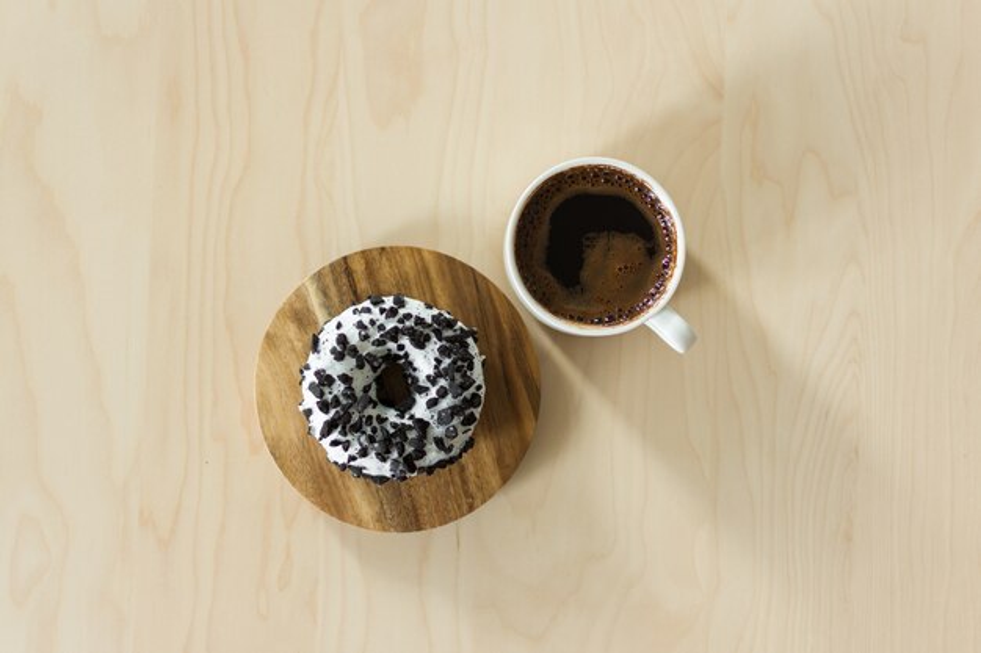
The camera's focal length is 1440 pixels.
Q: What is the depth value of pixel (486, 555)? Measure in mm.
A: Depth: 663 millimetres.
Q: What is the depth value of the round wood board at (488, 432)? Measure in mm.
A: Depth: 645 millimetres.
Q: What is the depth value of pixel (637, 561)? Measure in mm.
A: Depth: 666 millimetres.
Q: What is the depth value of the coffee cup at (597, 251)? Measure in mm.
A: Depth: 653 millimetres.
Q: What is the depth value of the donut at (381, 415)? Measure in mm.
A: Depth: 615 millimetres.
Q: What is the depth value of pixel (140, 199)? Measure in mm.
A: Depth: 664 millimetres.
